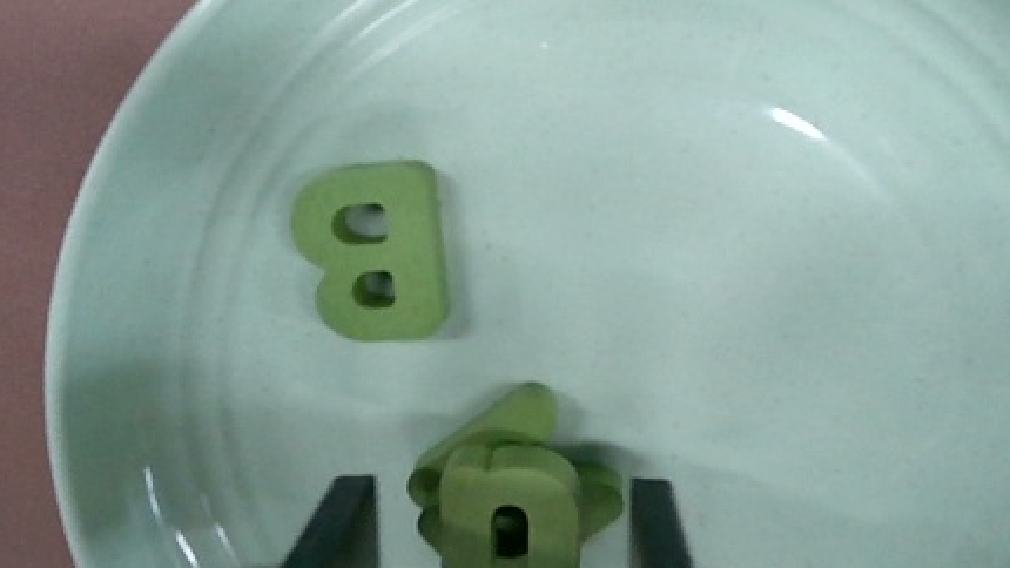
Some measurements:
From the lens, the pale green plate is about 16.0cm away.
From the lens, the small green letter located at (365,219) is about 16.3cm away.
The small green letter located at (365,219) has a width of 2.3cm.
